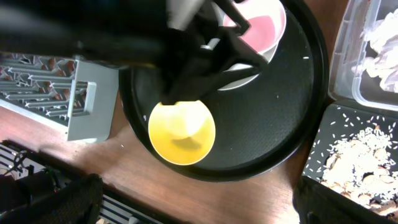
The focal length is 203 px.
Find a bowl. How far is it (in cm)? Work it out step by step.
Pixel: (181, 132)
Edge pixels: (149, 135), (215, 131)
Apparent size = sqrt((215 - 149)**2 + (135 - 131)**2) = 66 px
Physical size ~ 11.4 cm
Distance = focal length * physical size / apparent size = 203 * 11.4 / 66 = 35.1 cm
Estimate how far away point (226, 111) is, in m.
0.366
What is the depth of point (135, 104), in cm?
41.6
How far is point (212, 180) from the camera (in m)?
0.370
